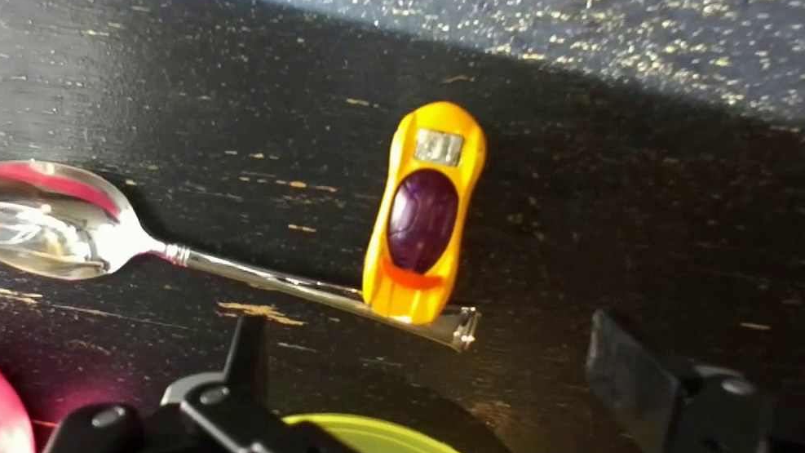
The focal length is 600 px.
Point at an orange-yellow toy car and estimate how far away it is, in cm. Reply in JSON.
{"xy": [436, 161], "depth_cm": 19.6}
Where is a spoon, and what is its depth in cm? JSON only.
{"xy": [34, 211], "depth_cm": 20.6}
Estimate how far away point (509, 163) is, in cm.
20.9
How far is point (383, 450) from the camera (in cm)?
23.2
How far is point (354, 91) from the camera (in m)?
0.210
